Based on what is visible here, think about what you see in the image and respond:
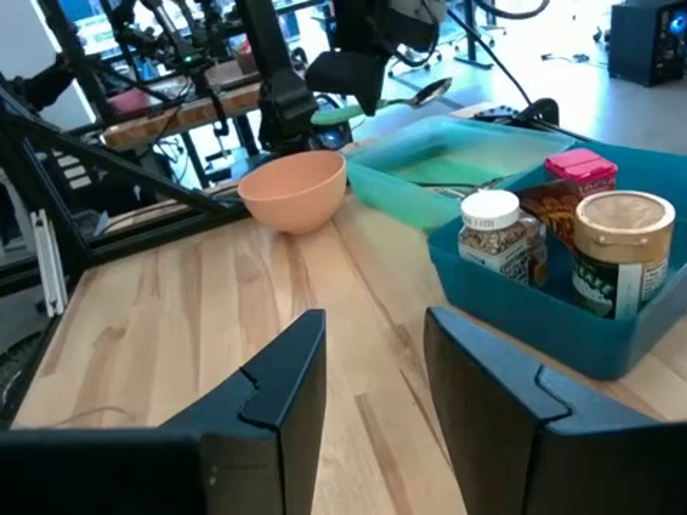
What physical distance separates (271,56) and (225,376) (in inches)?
17.02

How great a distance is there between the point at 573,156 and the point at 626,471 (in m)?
0.480

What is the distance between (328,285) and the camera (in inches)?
20.45

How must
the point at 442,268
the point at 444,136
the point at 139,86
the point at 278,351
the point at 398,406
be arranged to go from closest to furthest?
the point at 278,351 < the point at 398,406 < the point at 442,268 < the point at 444,136 < the point at 139,86

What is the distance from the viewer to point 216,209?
2.356 ft

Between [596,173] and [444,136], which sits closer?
[596,173]

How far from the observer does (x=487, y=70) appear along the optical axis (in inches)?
165.12

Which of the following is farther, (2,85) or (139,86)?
(139,86)

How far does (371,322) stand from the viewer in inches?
17.81

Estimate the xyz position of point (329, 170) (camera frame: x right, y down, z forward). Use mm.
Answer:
(-19, -124, 668)

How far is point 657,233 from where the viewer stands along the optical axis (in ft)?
0.951

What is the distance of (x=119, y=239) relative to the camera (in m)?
0.732

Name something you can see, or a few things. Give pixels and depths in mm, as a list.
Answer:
- pink-topped box [583,169]: 433 mm
- white-capped jar [490,235]: 364 mm
- brown-lidded jar [623,251]: 300 mm

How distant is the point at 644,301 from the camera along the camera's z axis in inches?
12.56

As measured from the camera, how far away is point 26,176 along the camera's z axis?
2.033 ft

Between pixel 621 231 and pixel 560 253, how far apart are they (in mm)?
151

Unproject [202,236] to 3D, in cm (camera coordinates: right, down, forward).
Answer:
(-21.2, -3.1, 70.2)

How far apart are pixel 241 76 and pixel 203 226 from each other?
1.275 m
